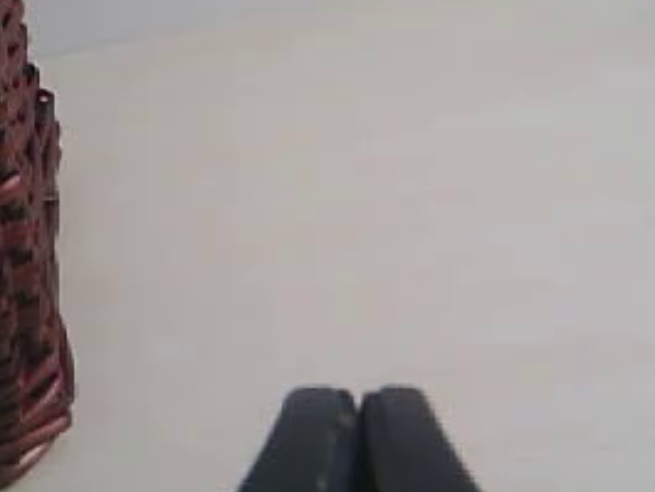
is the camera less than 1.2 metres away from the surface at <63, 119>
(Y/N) Y.
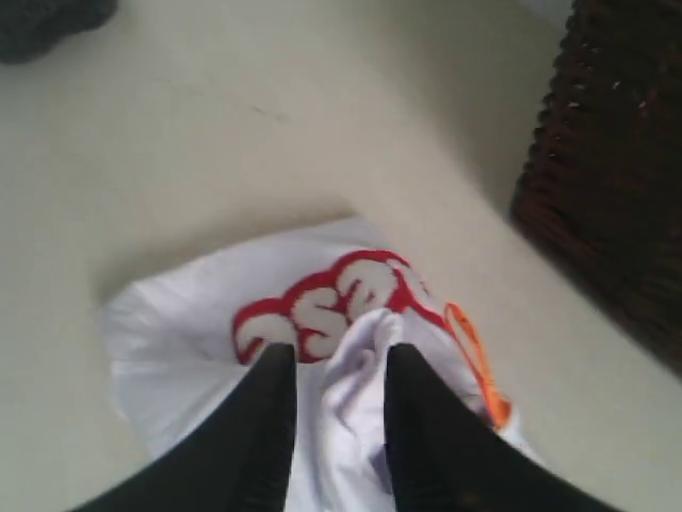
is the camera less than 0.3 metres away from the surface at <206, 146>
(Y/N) N.
